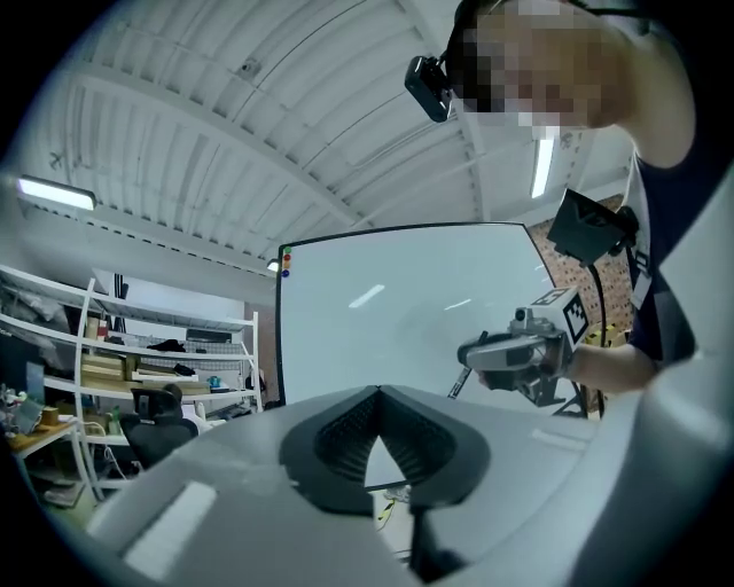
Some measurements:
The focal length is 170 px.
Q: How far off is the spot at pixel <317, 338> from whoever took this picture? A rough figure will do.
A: 20 in.
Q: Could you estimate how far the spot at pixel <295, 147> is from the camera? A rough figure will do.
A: 42 in.
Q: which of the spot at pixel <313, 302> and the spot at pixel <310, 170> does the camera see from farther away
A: The spot at pixel <310, 170>.
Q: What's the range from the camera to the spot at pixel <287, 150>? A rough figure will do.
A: 42 in.
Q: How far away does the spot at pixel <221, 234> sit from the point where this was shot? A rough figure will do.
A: 64 in.
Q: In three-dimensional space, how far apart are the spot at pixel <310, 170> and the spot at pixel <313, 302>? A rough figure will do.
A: 55 in.
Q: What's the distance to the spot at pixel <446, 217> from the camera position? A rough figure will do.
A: 84 in.
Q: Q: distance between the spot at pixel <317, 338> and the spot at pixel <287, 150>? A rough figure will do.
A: 59 in.
